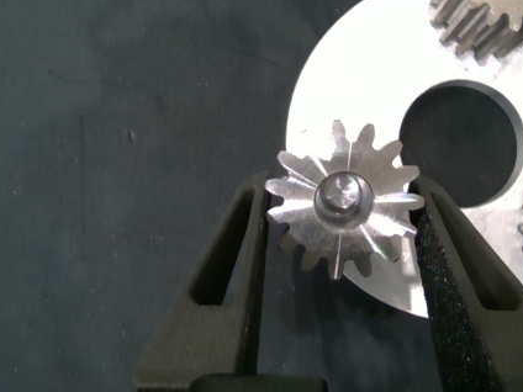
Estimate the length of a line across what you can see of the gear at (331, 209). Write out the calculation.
Actual size ~ 3.9 cm
Opposite edges: (281, 238), (410, 165)
Size in pixels = sqrt((410 - 281)**2 + (238 - 165)**2) = 148 px
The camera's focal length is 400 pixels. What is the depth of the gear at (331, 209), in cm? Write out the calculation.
Depth = focal length * actual size / size in pixels = 400 * 3.9 / 148 = 10.5 cm
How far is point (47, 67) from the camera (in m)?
0.163
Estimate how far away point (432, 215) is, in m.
0.101
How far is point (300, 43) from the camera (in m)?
0.167
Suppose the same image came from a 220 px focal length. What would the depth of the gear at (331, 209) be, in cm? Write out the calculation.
Depth = focal length * actual size / size in pixels = 220 * 3.9 / 148 = 5.8 cm
